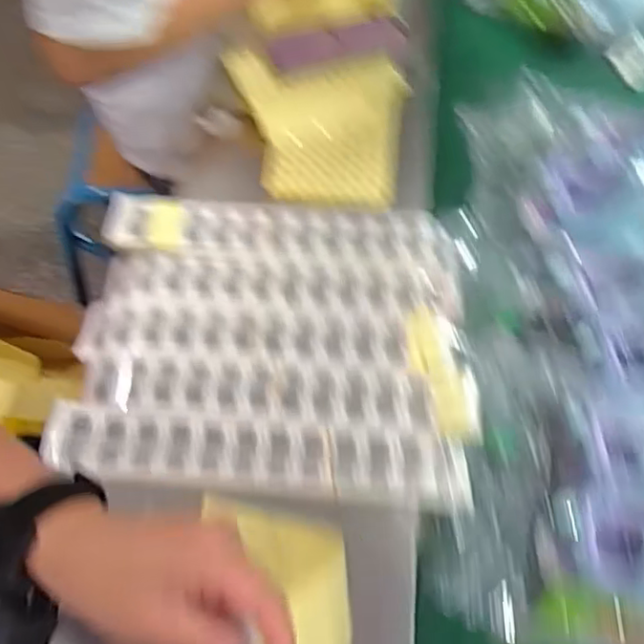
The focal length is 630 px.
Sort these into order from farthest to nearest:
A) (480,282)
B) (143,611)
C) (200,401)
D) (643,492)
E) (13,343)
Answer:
(13,343) → (480,282) → (200,401) → (643,492) → (143,611)

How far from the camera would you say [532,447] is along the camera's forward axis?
46.4 cm

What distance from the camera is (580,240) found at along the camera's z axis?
1.801 ft

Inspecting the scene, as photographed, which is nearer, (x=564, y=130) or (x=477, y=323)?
(x=477, y=323)

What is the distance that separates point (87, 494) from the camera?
0.36 m

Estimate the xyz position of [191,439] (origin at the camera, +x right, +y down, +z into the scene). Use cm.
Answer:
(-9.9, 8.9, 47.6)

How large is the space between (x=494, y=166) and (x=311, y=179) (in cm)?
17.6

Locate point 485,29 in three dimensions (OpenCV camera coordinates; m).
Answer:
(0.209, -0.374, 0.800)

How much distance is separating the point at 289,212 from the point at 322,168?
2.92 inches

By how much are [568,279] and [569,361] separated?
0.259 ft

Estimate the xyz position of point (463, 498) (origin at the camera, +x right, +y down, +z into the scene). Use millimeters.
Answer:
(103, 129, 457)

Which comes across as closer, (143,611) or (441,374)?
(143,611)

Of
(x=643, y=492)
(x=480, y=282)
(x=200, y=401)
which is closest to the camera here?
(x=643, y=492)

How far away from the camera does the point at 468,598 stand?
0.42m

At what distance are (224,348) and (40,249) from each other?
3.336ft

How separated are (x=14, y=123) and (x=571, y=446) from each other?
58.67 inches

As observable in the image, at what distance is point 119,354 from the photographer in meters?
0.52

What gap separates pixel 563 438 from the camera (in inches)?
18.22

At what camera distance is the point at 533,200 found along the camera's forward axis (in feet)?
1.87

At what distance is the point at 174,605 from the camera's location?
1.019 ft

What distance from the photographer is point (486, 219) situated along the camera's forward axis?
57.1 centimetres

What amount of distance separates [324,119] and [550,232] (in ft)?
0.83
